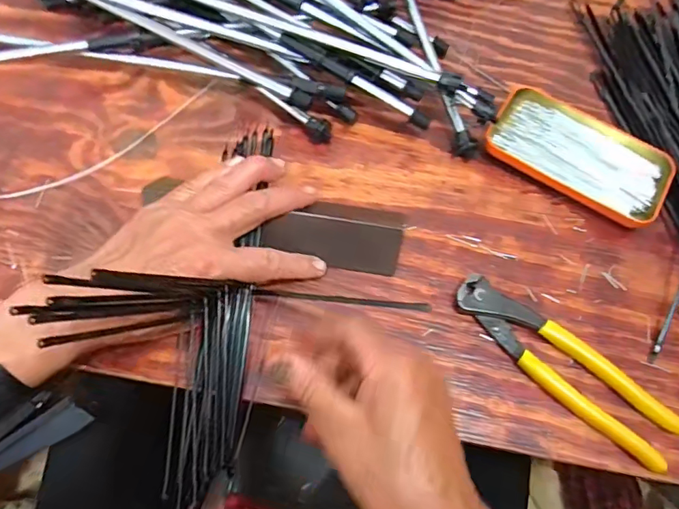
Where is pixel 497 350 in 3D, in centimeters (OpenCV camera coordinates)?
(11.1, 6.7, 34.7)

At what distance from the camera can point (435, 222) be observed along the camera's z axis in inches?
15.25

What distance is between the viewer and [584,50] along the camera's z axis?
1.570ft

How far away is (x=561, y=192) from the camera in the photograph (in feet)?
1.314

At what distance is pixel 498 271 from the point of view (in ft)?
1.229

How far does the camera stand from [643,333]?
36.1 cm

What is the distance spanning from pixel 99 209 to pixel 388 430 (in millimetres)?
278

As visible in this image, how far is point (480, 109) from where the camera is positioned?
39.8 centimetres

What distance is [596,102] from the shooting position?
1.474ft

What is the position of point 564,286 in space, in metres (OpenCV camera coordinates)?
(0.170, 0.024, 0.371)

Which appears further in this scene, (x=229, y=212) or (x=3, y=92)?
(x=3, y=92)

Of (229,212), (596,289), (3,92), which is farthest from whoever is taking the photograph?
(3,92)

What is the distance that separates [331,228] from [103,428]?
1.199 feet

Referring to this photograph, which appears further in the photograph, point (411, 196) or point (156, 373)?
point (411, 196)

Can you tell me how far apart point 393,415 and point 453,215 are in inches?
7.57

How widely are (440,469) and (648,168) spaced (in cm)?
32.8

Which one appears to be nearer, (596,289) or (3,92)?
(596,289)

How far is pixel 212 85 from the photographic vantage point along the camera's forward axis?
43.4 cm

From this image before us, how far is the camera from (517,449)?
327 mm

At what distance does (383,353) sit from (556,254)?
0.641ft

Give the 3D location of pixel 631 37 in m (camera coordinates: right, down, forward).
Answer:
(0.284, -0.212, 0.467)

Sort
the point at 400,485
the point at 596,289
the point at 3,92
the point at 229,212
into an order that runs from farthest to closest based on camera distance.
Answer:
the point at 3,92 → the point at 596,289 → the point at 229,212 → the point at 400,485

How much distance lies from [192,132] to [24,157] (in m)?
0.136
